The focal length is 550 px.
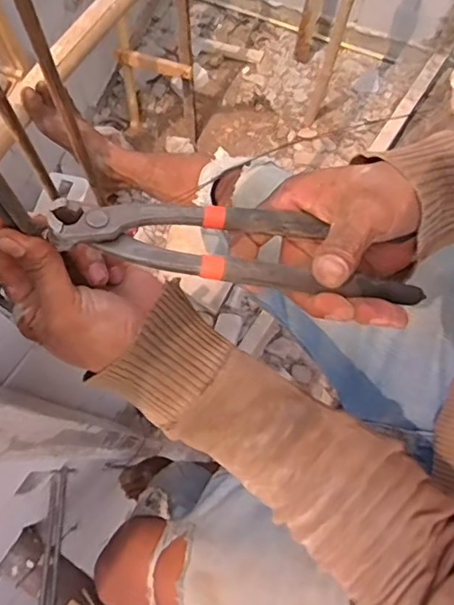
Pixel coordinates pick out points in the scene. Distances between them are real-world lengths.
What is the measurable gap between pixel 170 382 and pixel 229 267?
0.275ft

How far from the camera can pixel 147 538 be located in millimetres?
590

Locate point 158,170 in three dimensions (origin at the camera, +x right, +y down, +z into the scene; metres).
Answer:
(-0.109, -0.210, 0.865)

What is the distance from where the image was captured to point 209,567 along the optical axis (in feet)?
1.765

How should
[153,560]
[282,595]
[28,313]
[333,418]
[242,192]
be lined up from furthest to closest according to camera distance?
1. [242,192]
2. [153,560]
3. [282,595]
4. [333,418]
5. [28,313]

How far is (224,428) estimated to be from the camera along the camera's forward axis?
1.175ft

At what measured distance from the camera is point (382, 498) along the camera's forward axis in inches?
14.76

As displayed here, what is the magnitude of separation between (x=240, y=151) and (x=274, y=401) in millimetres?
2639

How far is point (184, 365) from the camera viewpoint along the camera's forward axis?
35.0cm

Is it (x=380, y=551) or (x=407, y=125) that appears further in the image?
(x=407, y=125)

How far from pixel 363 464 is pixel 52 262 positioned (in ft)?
0.787

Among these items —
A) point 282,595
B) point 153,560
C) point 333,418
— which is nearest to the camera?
point 333,418

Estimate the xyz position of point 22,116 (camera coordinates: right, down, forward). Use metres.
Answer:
(-0.354, -0.323, 0.936)

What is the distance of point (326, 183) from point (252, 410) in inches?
5.97

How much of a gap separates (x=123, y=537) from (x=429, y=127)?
2.392 meters

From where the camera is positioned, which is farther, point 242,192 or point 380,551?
point 242,192

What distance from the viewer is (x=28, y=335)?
0.346 m

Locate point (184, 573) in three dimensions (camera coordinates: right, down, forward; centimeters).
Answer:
(-4.1, 25.8, 54.3)

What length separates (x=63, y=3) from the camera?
2264 millimetres

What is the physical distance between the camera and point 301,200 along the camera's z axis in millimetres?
341

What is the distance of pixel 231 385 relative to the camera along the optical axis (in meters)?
0.363

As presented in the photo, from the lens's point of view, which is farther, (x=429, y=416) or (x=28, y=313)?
(x=429, y=416)

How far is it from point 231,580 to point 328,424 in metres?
0.235
